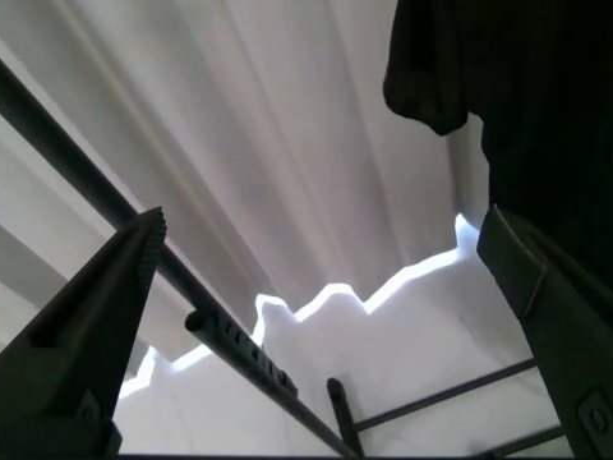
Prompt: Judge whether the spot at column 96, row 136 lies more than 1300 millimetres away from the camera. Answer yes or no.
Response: no

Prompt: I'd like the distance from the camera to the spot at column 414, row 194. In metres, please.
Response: approximately 0.999 metres

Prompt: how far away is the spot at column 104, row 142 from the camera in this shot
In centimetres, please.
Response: approximately 69.8 centimetres

